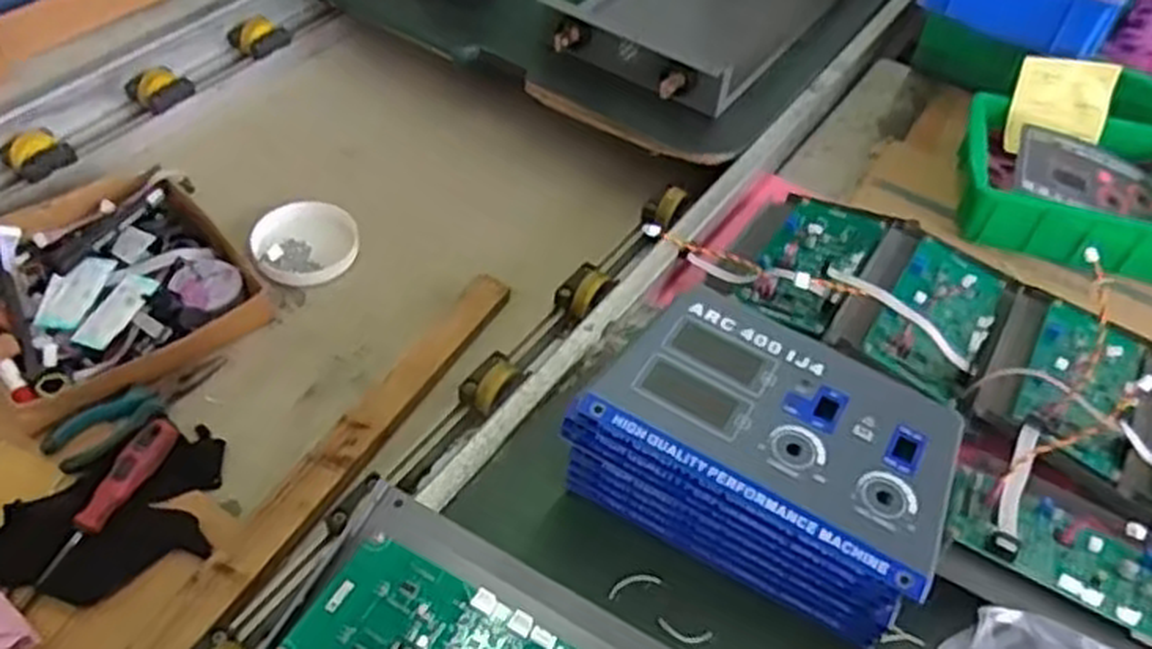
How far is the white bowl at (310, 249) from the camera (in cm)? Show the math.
Edges: (247, 244), (360, 244)
Actual size ≈ 11.2 cm
Size in pixels = 360 − 247 = 113 px
Focal length ≈ 910 px
Distance = focal length × actual size / size in pixels = 910 × 11.2 / 113 = 90.2 cm
